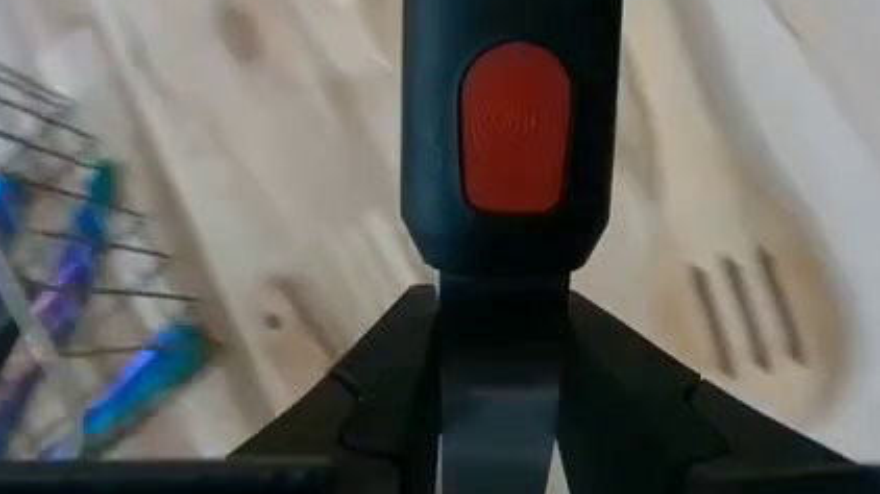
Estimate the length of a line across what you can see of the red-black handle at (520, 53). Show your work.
Physical span ≈ 2.5 cm
Edges: (405, 51), (618, 55)
Span in pixels = √((618 - 405)² + (55 - 51)²) = 213 px
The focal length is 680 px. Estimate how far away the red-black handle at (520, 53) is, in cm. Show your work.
Distance = focal length · physical span / span in pixels = 680 · 2.5 / 213 = 8.0 cm
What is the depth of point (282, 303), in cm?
31.2
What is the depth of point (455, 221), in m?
0.08
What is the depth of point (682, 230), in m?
0.27
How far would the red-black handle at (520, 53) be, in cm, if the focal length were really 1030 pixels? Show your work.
Distance = focal length · physical span / span in pixels = 1030 · 2.5 / 213 = 12.1 cm
